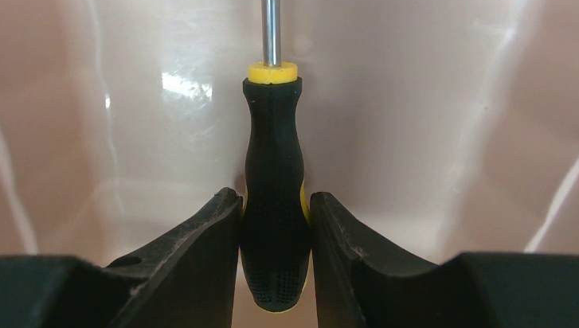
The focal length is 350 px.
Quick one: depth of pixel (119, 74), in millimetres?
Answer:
About 127 millimetres from the camera.
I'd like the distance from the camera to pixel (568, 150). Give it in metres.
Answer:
Estimated at 0.120 metres.
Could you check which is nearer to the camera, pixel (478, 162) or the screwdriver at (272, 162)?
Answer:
It looks like the screwdriver at (272, 162) is nearer.
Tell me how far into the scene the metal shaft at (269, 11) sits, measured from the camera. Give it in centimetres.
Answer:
The metal shaft at (269, 11) sits about 10.7 centimetres away.
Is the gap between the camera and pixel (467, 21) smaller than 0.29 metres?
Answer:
Yes
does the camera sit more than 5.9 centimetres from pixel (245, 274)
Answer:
Yes
